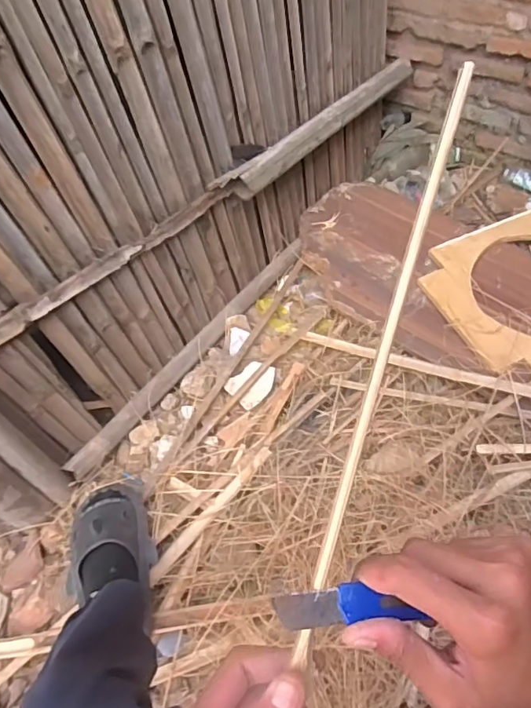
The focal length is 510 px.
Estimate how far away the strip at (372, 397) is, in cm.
27.2
